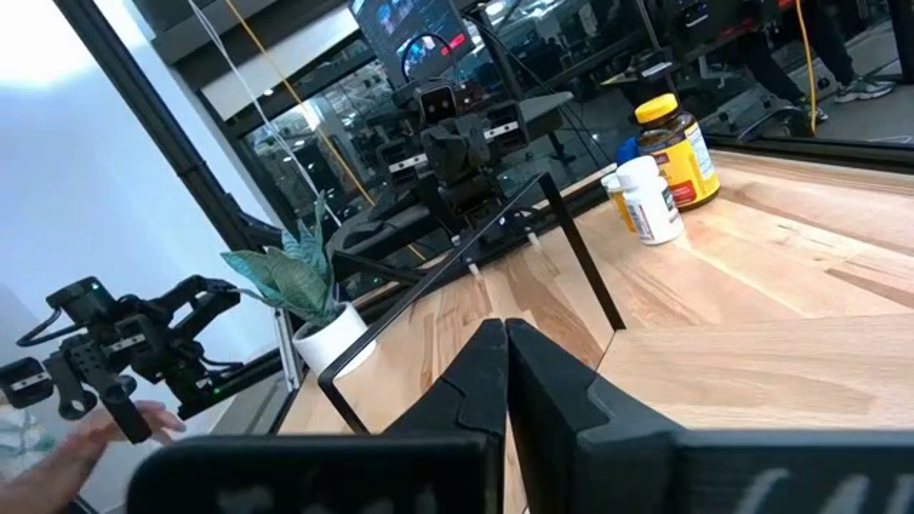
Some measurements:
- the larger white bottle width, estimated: 48 mm
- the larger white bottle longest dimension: 99 mm
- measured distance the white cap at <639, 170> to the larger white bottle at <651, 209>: 45 mm
